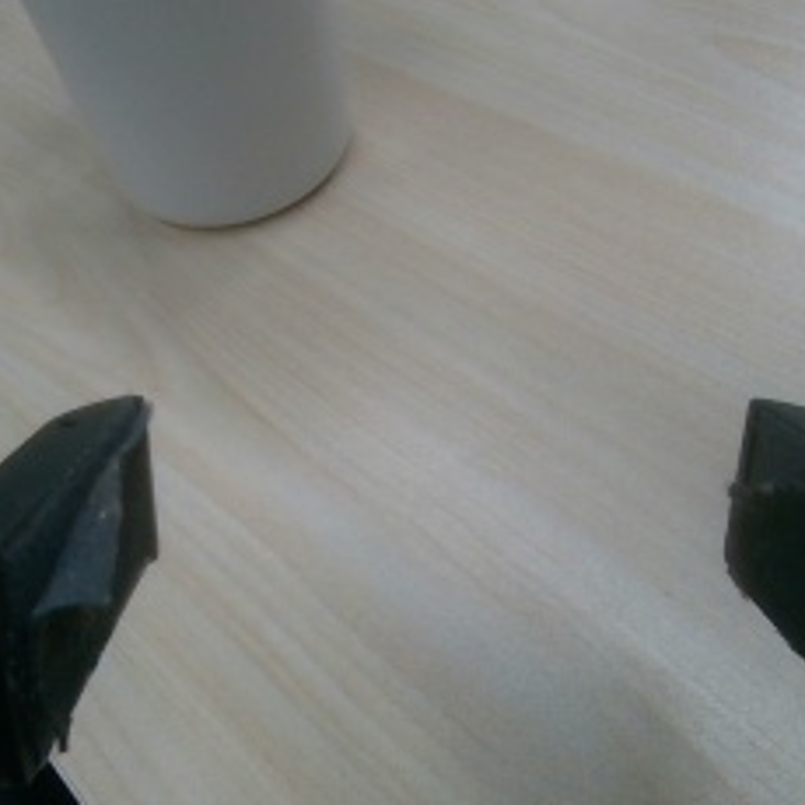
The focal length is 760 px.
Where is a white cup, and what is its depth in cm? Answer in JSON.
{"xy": [194, 47], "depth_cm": 17.1}
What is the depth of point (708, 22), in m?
0.236
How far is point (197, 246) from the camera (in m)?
0.209
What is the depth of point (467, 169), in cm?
21.1
